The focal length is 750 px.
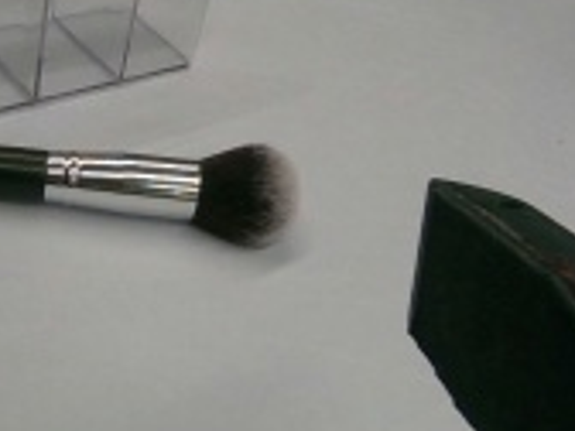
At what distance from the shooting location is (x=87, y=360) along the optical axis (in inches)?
7.79

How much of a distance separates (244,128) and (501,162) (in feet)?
0.38

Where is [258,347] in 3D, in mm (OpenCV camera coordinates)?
(-9, 39, 223)

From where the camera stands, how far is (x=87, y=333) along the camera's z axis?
8.07 inches

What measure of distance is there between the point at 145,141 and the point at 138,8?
53 mm

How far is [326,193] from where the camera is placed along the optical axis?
0.29 metres

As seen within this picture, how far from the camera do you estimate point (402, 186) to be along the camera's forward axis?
12.31 inches

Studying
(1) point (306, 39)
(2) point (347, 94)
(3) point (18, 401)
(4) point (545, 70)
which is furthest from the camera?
(4) point (545, 70)

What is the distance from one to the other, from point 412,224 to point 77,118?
13.3 centimetres

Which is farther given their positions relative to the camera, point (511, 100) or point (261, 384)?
point (511, 100)

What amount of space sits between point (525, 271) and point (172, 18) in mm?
244

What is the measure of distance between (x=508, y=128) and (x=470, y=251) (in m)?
0.30

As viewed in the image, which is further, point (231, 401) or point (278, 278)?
point (278, 278)

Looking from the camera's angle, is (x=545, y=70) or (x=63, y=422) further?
(x=545, y=70)

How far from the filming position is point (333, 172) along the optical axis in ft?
1.00

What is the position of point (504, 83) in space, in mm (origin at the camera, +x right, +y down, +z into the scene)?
(108, -68, 415)

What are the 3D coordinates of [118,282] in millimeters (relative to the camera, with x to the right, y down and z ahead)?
(-52, 21, 224)

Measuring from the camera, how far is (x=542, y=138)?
14.97 inches

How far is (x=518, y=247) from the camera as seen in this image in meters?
0.09

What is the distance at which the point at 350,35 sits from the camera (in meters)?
0.41

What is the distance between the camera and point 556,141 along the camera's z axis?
0.38 meters

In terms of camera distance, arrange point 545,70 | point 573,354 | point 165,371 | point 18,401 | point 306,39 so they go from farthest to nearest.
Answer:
point 545,70 > point 306,39 > point 165,371 > point 18,401 > point 573,354
